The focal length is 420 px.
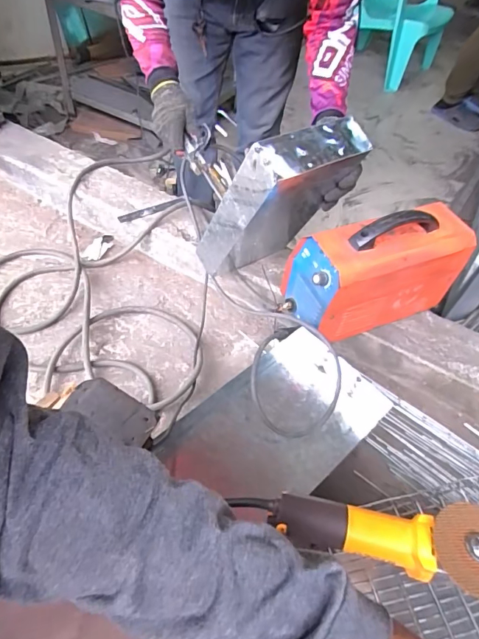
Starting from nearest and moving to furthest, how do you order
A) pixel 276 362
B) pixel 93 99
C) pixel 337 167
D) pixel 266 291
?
1. pixel 337 167
2. pixel 276 362
3. pixel 266 291
4. pixel 93 99

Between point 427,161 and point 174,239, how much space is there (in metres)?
1.548

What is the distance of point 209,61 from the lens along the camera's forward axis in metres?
1.101

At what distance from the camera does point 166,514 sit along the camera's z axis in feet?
0.844

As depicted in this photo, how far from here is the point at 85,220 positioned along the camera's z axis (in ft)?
3.813

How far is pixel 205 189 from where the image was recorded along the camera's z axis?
4.525 feet

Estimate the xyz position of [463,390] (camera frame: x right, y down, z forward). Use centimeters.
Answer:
(45.2, 14.3, 86.1)

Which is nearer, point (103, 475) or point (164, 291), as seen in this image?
point (103, 475)

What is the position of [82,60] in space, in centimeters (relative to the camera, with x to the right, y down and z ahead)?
(-91.0, -150.0, 238.3)

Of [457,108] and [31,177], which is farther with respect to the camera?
[457,108]

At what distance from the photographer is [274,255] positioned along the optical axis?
1.014 m

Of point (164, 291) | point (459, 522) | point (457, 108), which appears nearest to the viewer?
point (459, 522)

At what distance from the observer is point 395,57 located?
241.4 centimetres

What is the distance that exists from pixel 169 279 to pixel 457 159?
1748 mm

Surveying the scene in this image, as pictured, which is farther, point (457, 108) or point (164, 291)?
point (457, 108)

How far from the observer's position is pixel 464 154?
2109mm

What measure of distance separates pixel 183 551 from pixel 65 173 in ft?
3.718

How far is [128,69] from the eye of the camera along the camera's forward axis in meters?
1.993

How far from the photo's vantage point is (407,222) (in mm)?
748

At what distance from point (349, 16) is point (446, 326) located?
66.0cm

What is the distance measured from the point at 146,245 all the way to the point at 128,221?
75 millimetres

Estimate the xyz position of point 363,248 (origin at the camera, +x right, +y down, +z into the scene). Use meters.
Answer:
(0.220, -0.126, 0.749)

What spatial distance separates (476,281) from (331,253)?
0.580 m
